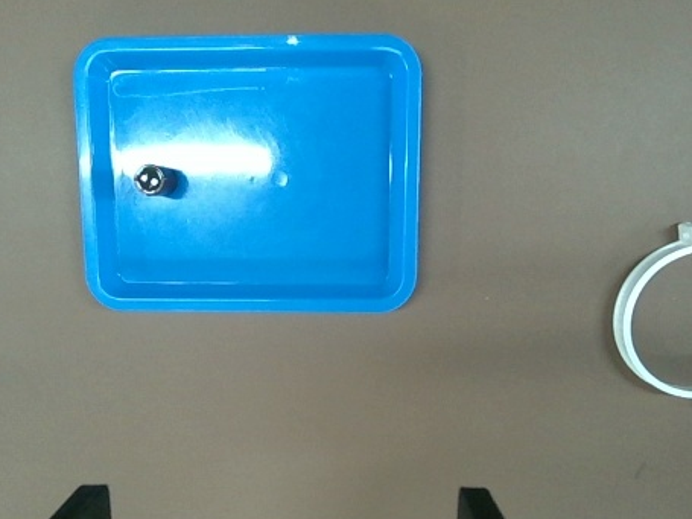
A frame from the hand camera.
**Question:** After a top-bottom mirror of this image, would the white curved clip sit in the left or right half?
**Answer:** Right

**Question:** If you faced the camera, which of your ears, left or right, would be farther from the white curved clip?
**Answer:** Right

